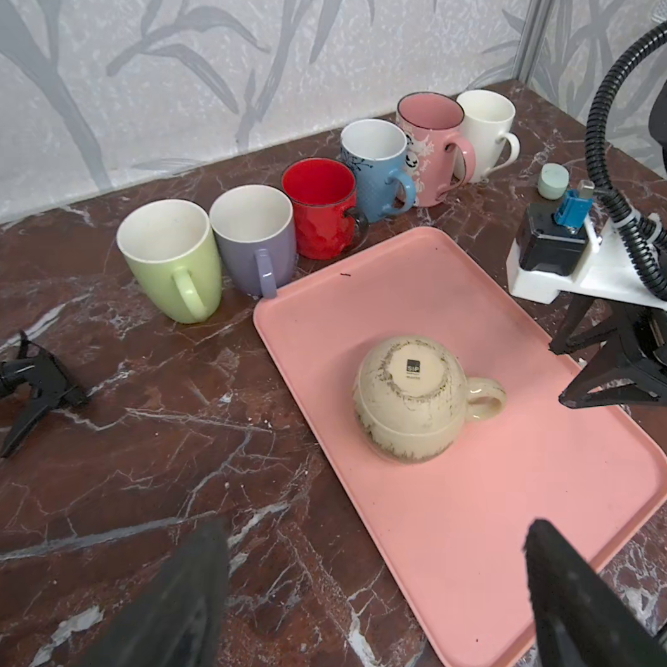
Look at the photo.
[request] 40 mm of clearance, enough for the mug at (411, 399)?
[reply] No
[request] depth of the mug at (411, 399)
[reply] Roughly 0.330 m
